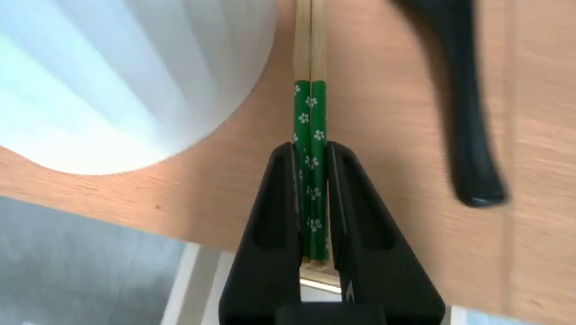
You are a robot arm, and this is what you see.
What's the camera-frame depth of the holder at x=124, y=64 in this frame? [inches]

4.0 in

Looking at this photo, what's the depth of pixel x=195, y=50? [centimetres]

11.9 cm

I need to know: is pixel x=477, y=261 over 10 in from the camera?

no

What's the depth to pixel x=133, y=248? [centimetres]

91.4 cm

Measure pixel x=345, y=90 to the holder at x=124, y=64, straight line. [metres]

0.120 m

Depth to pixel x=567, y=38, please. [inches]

7.9 in

